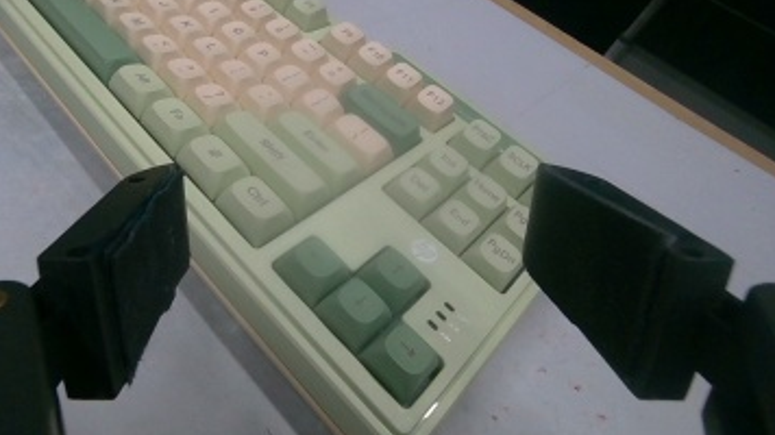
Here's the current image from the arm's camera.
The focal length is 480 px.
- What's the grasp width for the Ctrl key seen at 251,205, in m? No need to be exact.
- Probably around 0.02 meters.
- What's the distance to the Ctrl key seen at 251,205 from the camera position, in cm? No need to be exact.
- 16 centimeters or so.
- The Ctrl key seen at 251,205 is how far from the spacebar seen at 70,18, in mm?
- Just about 121 millimeters.
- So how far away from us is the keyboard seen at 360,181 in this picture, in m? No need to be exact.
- Its depth is about 0.18 meters.
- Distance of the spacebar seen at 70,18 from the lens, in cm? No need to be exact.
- The camera is 20 centimeters from the spacebar seen at 70,18.
